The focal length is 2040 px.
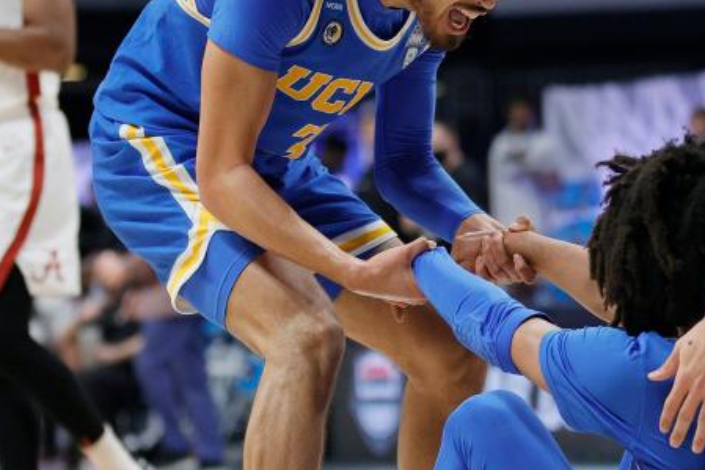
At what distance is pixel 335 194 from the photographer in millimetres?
4030

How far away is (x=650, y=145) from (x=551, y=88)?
1.44 meters

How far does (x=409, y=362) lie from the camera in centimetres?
379

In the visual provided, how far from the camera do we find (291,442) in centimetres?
338

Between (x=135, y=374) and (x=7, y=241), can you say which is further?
(x=135, y=374)

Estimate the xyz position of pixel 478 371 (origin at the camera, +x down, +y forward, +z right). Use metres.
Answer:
(0.25, 3.78, 0.23)

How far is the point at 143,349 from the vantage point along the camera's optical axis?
41.4ft

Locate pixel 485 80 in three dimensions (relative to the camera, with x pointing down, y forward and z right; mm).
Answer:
(-1571, 20838, 1361)

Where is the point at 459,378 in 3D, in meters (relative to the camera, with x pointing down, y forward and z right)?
(0.26, 3.78, 0.20)

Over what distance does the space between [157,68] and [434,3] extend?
67 centimetres

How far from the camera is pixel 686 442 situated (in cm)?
284

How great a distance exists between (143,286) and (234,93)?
9.41 meters

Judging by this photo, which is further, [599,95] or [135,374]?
[599,95]

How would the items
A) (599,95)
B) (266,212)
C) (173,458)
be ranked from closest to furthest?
(266,212) → (173,458) → (599,95)

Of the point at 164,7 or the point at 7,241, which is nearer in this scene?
the point at 164,7

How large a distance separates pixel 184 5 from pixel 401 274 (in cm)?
89

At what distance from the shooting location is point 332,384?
11.3ft

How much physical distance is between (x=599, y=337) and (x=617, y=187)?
0.22 m

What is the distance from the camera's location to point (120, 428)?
530 inches

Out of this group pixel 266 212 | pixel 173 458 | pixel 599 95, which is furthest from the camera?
pixel 599 95

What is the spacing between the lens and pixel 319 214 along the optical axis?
399 cm

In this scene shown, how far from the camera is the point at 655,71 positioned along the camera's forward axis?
20.3 m

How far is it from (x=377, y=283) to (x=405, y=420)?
651mm
